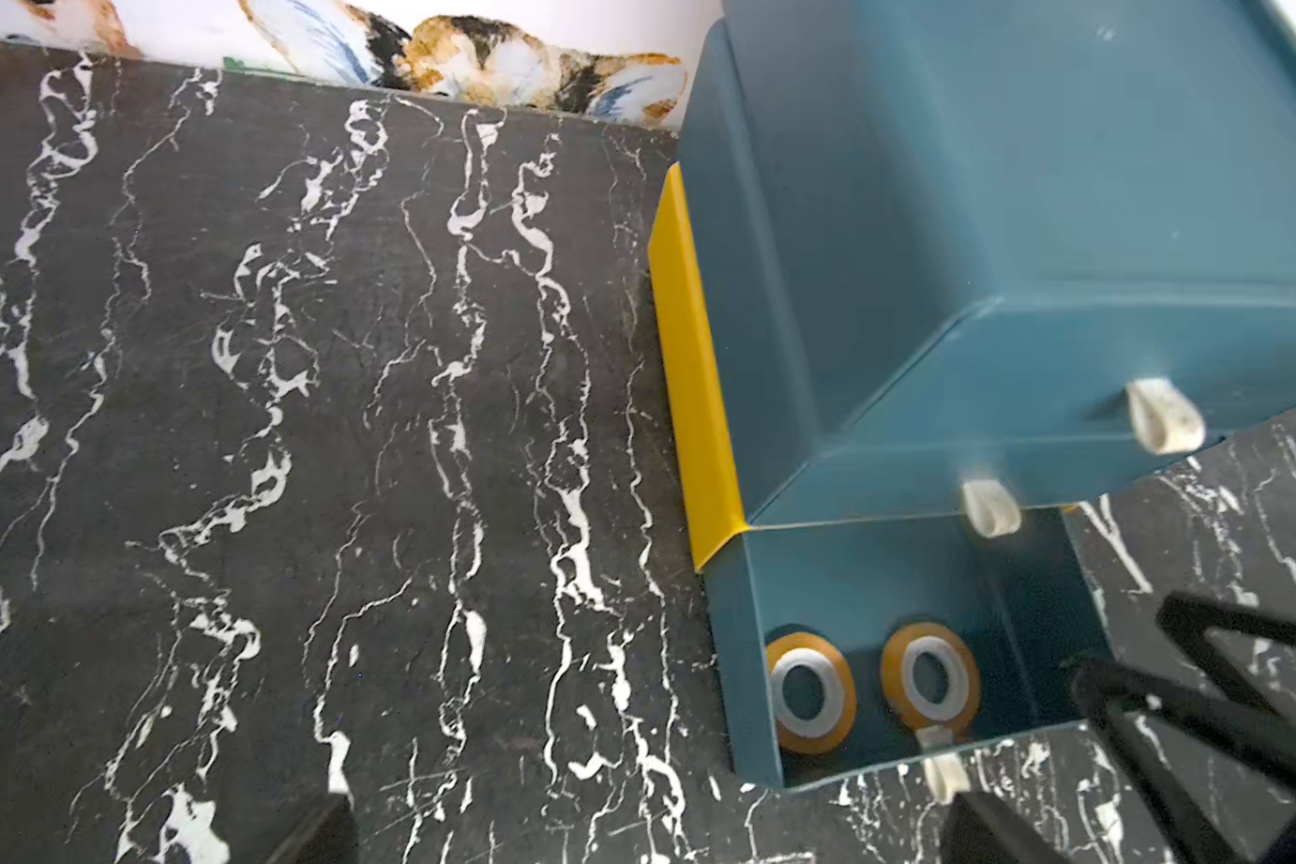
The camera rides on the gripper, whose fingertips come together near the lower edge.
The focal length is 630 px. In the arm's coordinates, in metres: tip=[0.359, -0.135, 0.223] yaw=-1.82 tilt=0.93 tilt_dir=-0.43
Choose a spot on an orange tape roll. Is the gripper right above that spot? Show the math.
Orange tape roll: pixel (815, 735)
Going straight down, the gripper lands at: (543, 800)
Offset right in the picture ≈ 0.129 m
Offset up in the picture ≈ 0.027 m
Picture right, in the arm's axes = (cos(yaw), sin(yaw)) = (cos(-1.82), sin(-1.82)) = (-0.247, -0.969)
Picture up, in the arm's axes = (-sin(yaw), cos(yaw)) = (0.969, -0.247)
Move = offset right · picture right + offset up · picture up = 0.129 · (-0.247, -0.969) + 0.027 · (0.969, -0.247) = (-0.006, -0.132) m
Goal = tip + move = (0.359, -0.135) + (-0.006, -0.132) = (0.353, -0.267) m
Length of the move = √((-0.006)² + (-0.132)²) = 0.132 m
Lined up (within 0.02 m)? 0.132 ≥ 0.02, so no
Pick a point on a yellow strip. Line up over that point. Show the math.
Yellow strip: pixel (696, 402)
Going straight down, the gripper lands at: (543, 800)
Offset right in the picture ≈ 0.058 m
Offset up in the picture ≈ 0.168 m
Picture right, in the arm's axes = (cos(yaw), sin(yaw)) = (cos(-1.82), sin(-1.82)) = (-0.247, -0.969)
Picture up, in the arm's axes = (-sin(yaw), cos(yaw)) = (0.969, -0.247)
Move = offset right · picture right + offset up · picture up = 0.058 · (-0.247, -0.969) + 0.168 · (0.969, -0.247) = (0.148, -0.098) m
Goal = tip + move = (0.359, -0.135) + (0.148, -0.098) = (0.507, -0.233) m
Length of the move = √(0.148² + (-0.098)²) = 0.178 m
Lined up before the move (within 0.02 m)? 0.178 ≥ 0.02, so no
